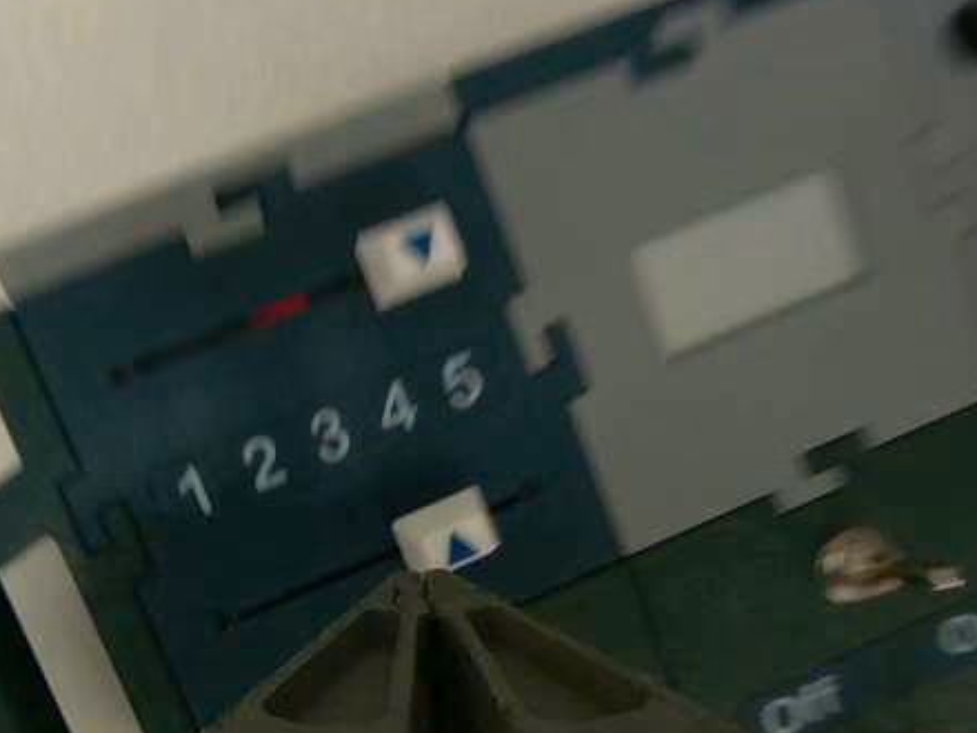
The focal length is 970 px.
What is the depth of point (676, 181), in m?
0.206
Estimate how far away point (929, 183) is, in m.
0.213
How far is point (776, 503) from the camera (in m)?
0.214
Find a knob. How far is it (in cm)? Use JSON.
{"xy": [451, 531], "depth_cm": 19.8}
